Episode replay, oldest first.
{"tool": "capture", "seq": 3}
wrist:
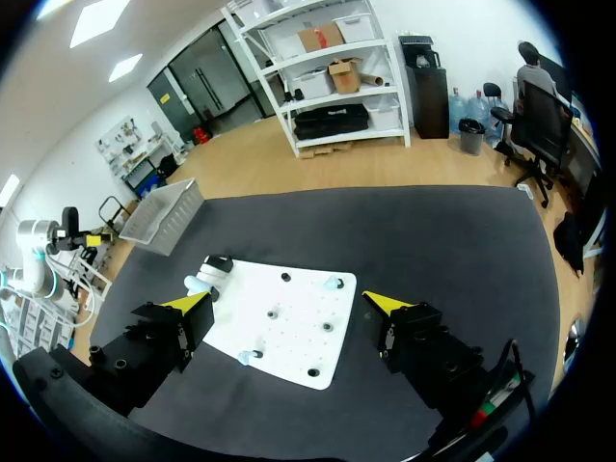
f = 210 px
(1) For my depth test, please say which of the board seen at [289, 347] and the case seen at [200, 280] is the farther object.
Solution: case
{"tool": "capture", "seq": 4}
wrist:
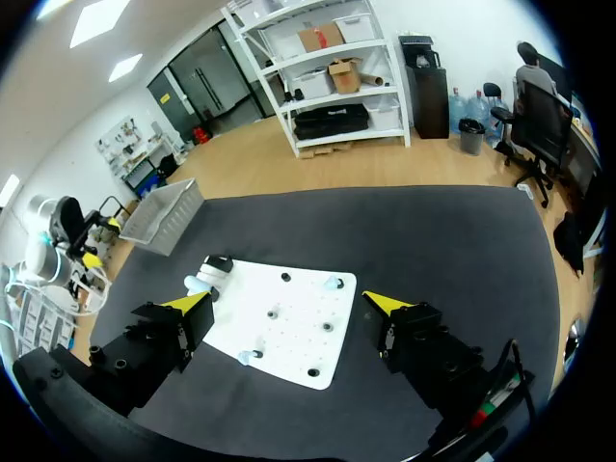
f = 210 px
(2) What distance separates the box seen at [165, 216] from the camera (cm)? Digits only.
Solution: 43.1
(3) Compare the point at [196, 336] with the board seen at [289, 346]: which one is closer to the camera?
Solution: point at [196, 336]
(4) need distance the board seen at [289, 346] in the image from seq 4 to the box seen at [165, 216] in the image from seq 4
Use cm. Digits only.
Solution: 43.5
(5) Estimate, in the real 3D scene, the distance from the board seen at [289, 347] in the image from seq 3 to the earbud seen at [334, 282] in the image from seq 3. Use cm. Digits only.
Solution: 10.6
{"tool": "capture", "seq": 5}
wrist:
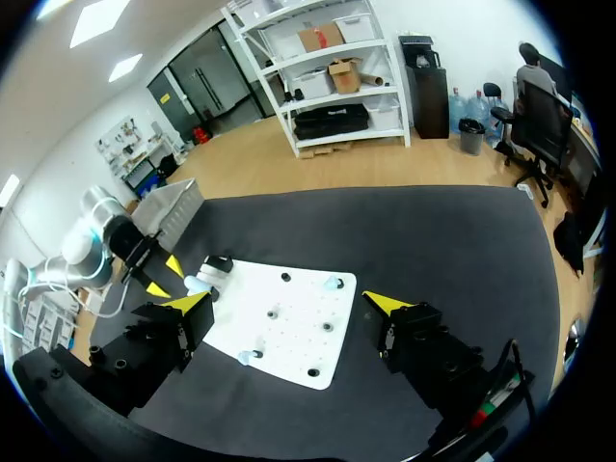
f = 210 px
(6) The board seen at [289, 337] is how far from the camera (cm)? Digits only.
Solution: 24.2
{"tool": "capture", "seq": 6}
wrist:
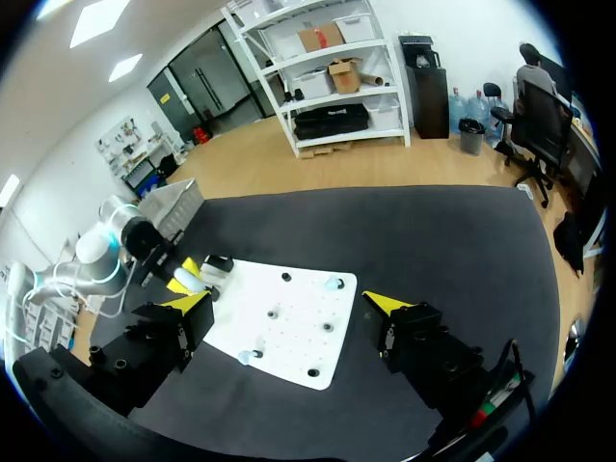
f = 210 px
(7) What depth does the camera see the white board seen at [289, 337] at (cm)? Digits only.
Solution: 24.3
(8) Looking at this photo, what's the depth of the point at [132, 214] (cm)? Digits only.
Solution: 28.3
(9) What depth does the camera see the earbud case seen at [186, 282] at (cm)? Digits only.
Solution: 26.4
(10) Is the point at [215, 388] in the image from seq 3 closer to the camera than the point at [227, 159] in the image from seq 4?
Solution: yes
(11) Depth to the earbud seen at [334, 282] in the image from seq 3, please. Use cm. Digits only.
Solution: 27.2
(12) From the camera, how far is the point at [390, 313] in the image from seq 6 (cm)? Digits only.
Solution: 8.0
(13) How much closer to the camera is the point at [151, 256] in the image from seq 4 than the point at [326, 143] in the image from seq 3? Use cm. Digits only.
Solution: 149.6
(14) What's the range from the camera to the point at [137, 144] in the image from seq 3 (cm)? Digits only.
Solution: 307.8
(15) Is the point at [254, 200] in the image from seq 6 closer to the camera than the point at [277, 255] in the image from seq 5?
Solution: no
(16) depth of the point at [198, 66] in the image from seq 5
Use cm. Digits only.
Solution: 252.2
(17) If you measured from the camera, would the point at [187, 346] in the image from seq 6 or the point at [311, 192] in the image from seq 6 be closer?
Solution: point at [187, 346] in the image from seq 6
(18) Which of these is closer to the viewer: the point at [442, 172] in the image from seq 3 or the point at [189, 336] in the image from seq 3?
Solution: point at [189, 336] in the image from seq 3
